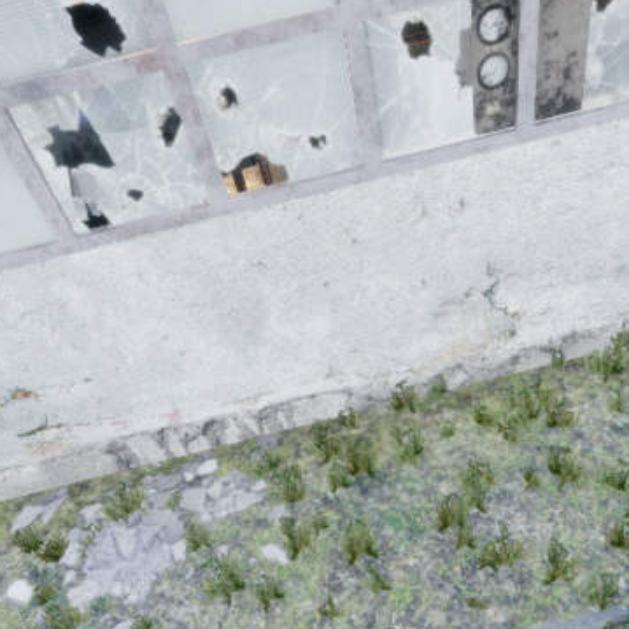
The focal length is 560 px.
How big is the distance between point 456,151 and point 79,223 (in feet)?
26.5

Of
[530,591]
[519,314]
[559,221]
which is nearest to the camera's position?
[530,591]

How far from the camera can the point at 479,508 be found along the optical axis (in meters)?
5.05

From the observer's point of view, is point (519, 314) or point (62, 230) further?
point (519, 314)

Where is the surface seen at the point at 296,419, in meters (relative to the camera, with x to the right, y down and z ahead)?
(-0.19, 1.20, 6.31)

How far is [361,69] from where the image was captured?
14.1ft

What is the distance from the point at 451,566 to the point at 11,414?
4516mm

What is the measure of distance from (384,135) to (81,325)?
29.8ft

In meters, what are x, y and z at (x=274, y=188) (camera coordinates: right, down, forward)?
(-0.33, -1.05, 4.79)

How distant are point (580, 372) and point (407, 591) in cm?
316

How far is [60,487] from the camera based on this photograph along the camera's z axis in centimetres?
644

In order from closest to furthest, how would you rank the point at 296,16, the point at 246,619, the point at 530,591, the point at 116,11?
1. the point at 296,16
2. the point at 530,591
3. the point at 246,619
4. the point at 116,11

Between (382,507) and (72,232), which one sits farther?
(382,507)

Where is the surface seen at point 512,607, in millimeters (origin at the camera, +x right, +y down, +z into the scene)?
(1604, 2370, 4339)

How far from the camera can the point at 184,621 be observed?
4.86 metres

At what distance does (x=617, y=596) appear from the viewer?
4.23 m

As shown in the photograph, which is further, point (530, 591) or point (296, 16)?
point (530, 591)

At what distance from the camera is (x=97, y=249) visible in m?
4.83

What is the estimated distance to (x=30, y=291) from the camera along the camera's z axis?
4.99 metres

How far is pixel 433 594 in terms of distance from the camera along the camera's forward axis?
4560 mm

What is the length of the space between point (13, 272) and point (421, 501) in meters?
4.18

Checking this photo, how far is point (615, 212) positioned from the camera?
5242 mm

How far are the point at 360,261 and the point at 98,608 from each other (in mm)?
4013
